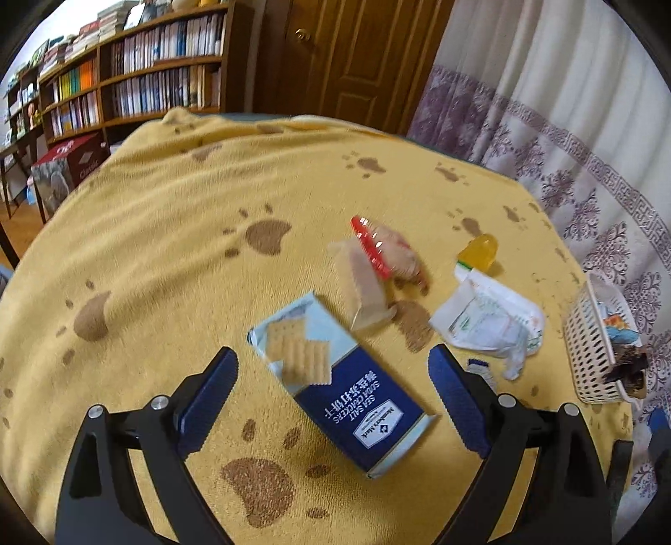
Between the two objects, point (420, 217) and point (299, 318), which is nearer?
point (299, 318)

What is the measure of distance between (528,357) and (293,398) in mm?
220

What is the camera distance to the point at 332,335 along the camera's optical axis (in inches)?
6.17

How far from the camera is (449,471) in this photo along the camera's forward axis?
0.404 feet

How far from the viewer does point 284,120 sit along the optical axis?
0.355 meters

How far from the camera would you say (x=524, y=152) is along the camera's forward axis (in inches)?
20.95

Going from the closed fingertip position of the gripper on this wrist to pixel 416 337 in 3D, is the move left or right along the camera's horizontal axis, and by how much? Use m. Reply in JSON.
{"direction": "right", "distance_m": 0.063}

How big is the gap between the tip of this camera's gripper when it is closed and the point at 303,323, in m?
0.034

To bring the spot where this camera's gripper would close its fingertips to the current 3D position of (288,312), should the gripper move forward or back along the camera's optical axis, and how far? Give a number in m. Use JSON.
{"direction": "forward", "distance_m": 0.030}

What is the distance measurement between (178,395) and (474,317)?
0.203 metres

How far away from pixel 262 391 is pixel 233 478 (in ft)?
0.197

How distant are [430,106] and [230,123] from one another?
866 millimetres

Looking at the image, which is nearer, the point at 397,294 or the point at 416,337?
the point at 416,337

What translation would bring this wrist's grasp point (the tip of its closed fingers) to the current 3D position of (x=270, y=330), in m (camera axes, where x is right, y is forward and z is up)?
(-0.038, 0.020, 0.002)

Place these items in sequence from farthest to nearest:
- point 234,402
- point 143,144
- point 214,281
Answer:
1. point 143,144
2. point 214,281
3. point 234,402

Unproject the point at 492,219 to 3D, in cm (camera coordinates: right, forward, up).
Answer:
(23.8, 32.5, 8.6)

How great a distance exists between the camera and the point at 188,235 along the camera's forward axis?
19.5 cm

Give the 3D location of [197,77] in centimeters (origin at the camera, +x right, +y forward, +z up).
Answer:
(-60.3, 77.1, 88.5)

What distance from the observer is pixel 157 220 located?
19.3 cm

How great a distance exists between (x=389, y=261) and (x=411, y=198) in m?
0.160

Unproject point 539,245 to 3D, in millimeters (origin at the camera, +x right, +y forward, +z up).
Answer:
(338, 321, 52)

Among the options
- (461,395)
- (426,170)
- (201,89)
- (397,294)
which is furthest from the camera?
(201,89)

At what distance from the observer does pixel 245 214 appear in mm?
227

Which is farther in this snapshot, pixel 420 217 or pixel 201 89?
pixel 201 89

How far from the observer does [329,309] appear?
0.186m

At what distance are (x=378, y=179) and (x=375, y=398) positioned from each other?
0.270 m

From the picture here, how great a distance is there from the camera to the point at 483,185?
0.394 metres
